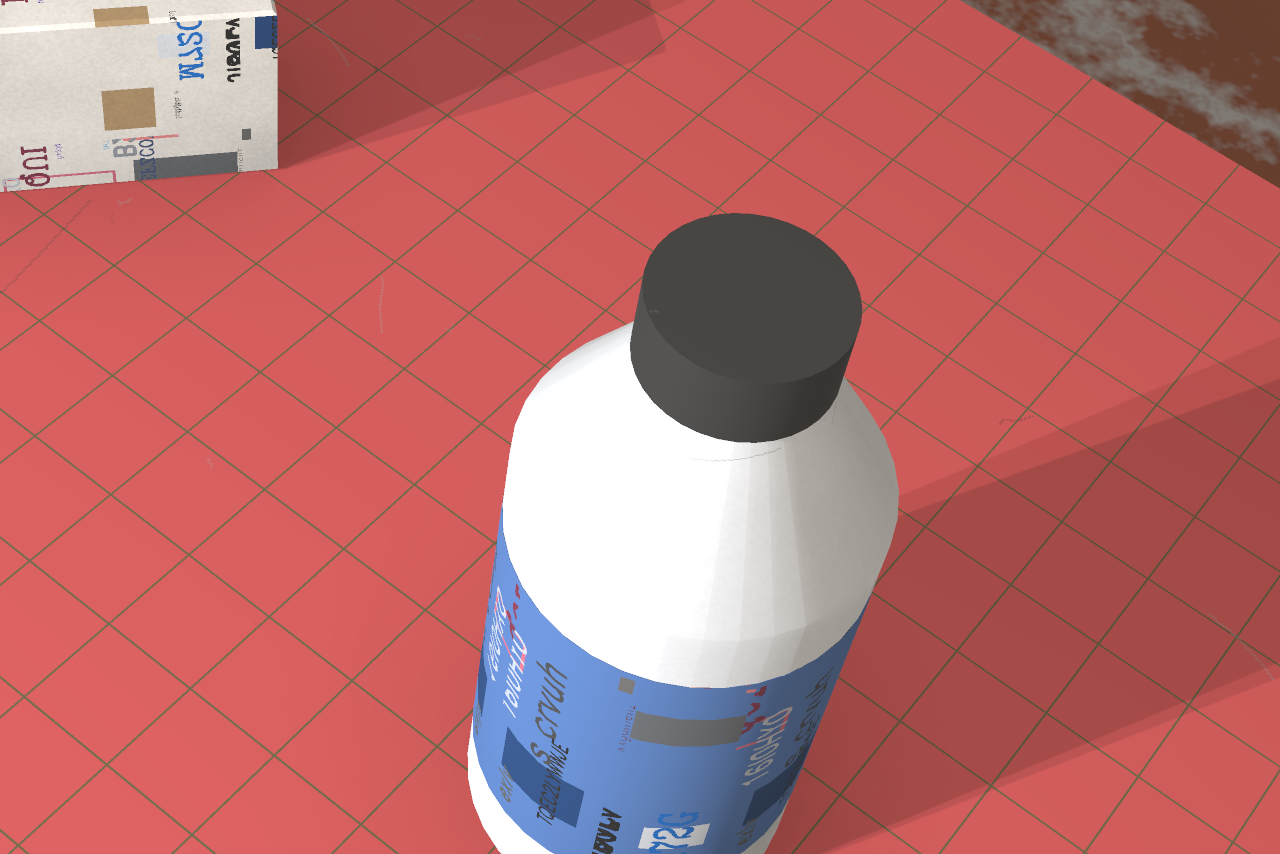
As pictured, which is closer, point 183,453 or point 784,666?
point 784,666

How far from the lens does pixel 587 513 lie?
303 mm

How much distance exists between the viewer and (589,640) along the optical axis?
0.312 metres

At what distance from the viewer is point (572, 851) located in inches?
14.22

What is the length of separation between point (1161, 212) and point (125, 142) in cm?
23.4

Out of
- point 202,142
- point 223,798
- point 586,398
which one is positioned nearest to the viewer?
point 586,398

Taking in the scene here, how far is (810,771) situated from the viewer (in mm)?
398

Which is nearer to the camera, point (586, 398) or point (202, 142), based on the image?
point (586, 398)

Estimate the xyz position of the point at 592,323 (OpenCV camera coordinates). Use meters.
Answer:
(-0.010, -0.022, 0.457)

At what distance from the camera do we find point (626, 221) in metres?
0.476

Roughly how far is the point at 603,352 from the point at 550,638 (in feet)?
0.144

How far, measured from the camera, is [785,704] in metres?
0.326

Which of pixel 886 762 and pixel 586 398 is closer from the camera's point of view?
pixel 586 398

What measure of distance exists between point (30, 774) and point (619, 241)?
17.2 centimetres

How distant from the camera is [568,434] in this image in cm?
30.7

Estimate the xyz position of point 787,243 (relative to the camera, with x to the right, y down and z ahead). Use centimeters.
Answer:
(2.0, -2.5, 29.5)

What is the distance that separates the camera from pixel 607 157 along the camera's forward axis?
1.597 ft

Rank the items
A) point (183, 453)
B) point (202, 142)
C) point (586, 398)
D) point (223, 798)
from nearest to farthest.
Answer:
1. point (586, 398)
2. point (223, 798)
3. point (183, 453)
4. point (202, 142)

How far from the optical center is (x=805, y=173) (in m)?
0.492

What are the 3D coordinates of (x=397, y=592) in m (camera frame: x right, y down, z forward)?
(-0.046, 0.032, 0.410)

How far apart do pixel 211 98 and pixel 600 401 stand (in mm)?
180

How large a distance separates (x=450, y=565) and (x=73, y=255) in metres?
0.108
